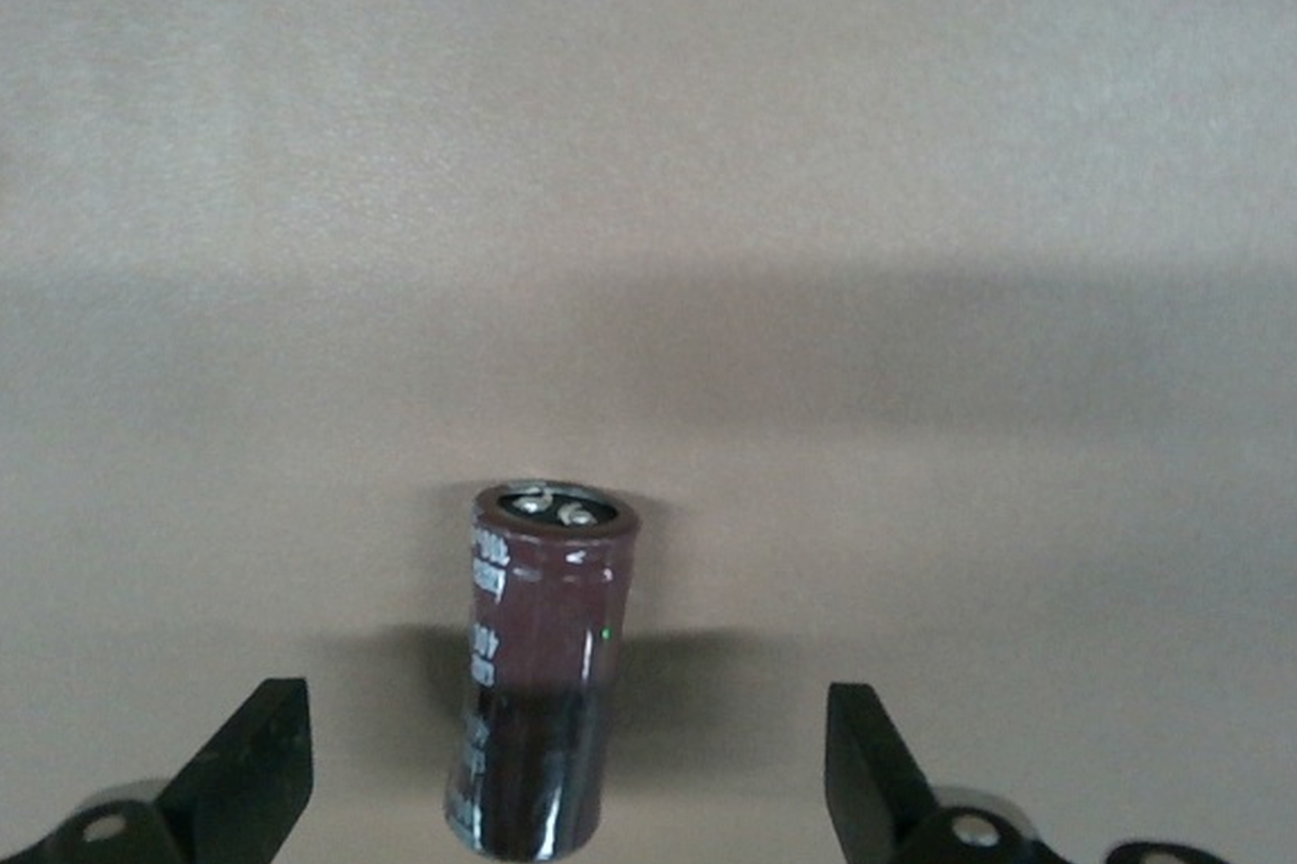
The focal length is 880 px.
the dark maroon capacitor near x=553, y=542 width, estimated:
2.4 centimetres
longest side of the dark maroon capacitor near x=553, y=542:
6.7 centimetres
